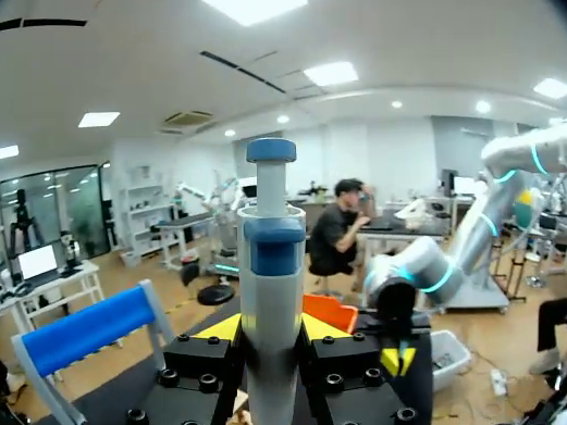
How far away does the pipette near (271, 285) sit from the point where this was shot? Reply in plain English. Answer: Depth: 0.08 meters.
How far away does pixel (376, 80) sit from the point where this was shot? Reply in plain English. Answer: Depth: 2.90 meters.
How far away does pixel (214, 291) sit from the point where this was shot? Reply in plain English. Answer: Depth: 1.75 meters.
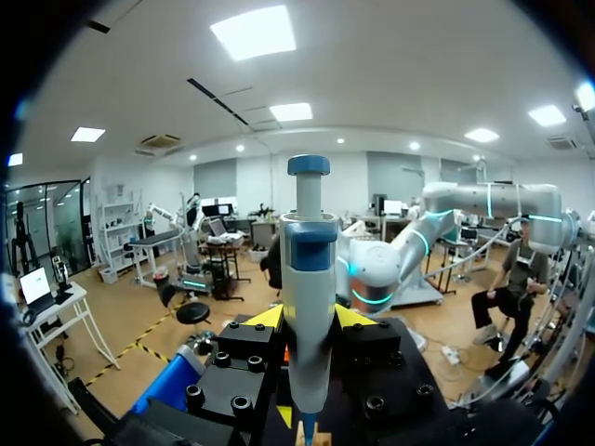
How far away does the white-and-blue pipette near (309, 268) sit from the point where this was shot? Reply in plain English. Answer: Depth: 0.08 meters.
How far away does pixel (469, 190) sit from the point where this was shot? Reply in plain English. Answer: Depth: 0.44 meters.
How far away does pixel (171, 154) sit from the point where this was shot? Reply in plain English. Answer: Depth: 3.50 meters.
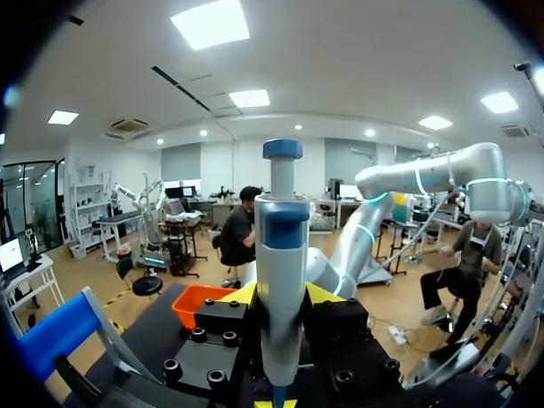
How far away does the pipette near (281, 260) sit from the point where this was shot? Reply in plain English. Answer: Depth: 0.07 meters.
How far away does pixel (167, 144) sit from the point where this was shot? Reply in plain English. Answer: Depth: 4.87 meters.
How far away does pixel (376, 125) sit from the point where this was shot? Reply in plain English. Answer: Depth: 3.53 meters.
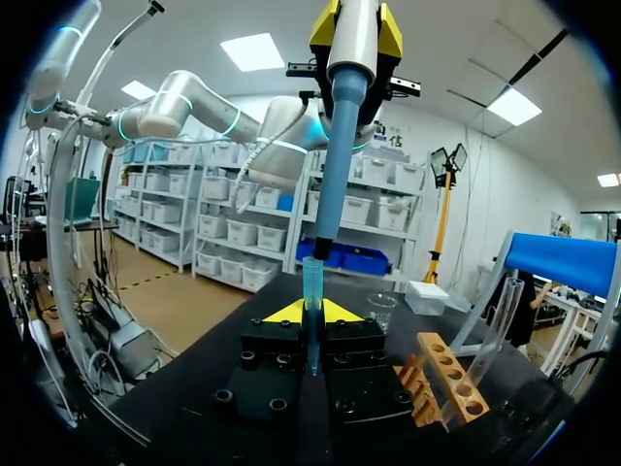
How far away does pixel (250, 212) sit from the point where this was shot? Reply in plain English. Answer: Depth: 2.51 meters.
How far away does pixel (179, 274) sit from the point where this was shot? Reply in plain English. Answer: Depth: 2.05 meters.
How far away does pixel (269, 275) sit from the point where this was shot? Reply in plain English. Answer: Depth: 2.01 meters.
